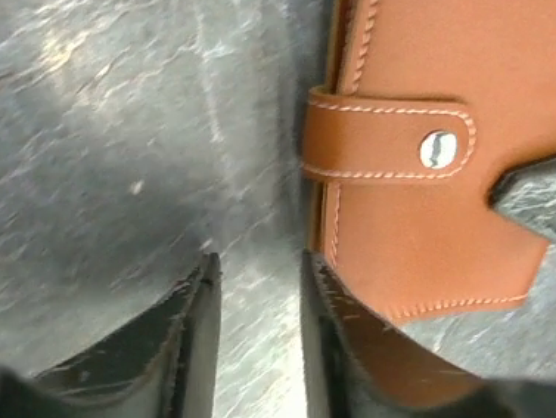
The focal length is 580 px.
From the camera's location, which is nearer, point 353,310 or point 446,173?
point 353,310

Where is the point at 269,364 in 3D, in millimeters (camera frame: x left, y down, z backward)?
(3, 47, -178)

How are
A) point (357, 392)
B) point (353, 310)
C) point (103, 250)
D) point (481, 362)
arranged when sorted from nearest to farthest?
point (357, 392), point (353, 310), point (103, 250), point (481, 362)

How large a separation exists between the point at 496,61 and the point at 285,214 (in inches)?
2.62

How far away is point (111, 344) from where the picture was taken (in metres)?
0.089

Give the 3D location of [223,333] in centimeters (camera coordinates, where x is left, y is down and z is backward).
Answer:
(1.5, 3.5, -16.3)

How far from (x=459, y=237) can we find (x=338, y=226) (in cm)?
3.7

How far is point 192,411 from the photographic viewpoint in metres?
0.094

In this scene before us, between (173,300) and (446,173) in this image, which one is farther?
(446,173)

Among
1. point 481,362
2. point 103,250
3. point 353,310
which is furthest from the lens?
point 481,362

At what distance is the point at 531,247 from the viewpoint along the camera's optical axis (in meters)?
0.173

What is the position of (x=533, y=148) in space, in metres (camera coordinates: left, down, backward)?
(-0.067, -0.016, -0.153)

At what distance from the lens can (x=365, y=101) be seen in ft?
0.443

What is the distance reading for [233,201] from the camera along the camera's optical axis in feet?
0.491

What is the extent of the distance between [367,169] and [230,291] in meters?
0.051

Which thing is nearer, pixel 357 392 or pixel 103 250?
pixel 357 392

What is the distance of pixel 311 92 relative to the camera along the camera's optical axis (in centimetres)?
14.1

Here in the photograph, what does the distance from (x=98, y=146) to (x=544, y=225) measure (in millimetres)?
121

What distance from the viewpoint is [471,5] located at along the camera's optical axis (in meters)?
0.129

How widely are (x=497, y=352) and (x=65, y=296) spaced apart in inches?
7.79

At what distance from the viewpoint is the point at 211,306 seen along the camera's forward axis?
12.4 cm

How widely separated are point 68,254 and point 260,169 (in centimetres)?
5.2

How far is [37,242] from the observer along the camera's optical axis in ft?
0.406
